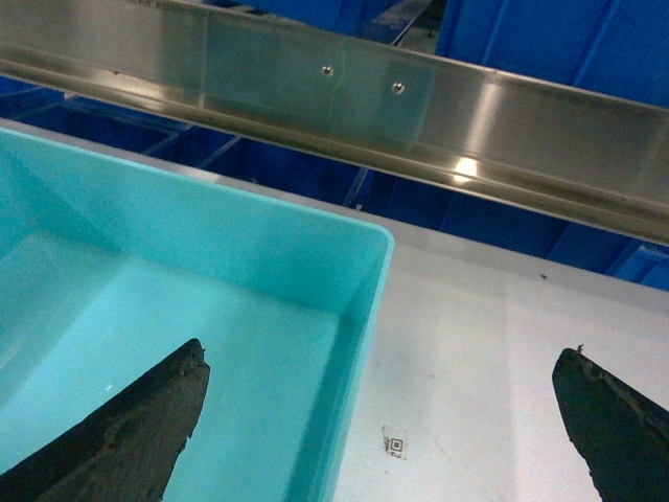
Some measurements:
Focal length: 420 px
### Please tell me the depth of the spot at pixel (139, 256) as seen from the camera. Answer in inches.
Somewhere near 14.3 inches.

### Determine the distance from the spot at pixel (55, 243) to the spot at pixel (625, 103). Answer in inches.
18.2 inches

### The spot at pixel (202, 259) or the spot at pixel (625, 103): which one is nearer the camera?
It's the spot at pixel (625, 103).

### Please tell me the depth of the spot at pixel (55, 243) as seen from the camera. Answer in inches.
Around 14.4 inches.

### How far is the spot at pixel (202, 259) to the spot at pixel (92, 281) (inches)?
Approximately 3.6 inches.

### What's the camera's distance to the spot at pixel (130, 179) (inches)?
Looks like 12.2 inches.

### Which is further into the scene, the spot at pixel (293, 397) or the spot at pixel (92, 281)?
The spot at pixel (92, 281), it's more distant.

